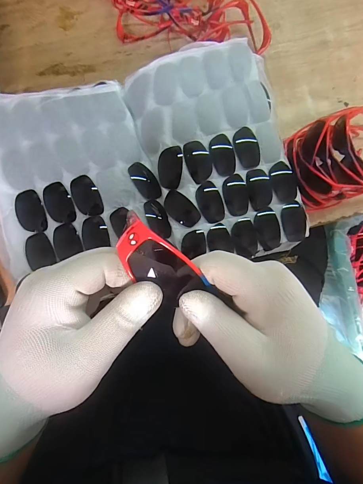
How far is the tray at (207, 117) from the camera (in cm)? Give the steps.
Edge pixels: (185, 47), (245, 255)
Physical size ≈ 30.0 cm
Apparent size = √((245 − 185)² + (255 − 47)²) = 216 px
Focal length ≈ 280 px
Depth = focal length × physical size / apparent size = 280 × 30.0 / 216 = 38.9 cm
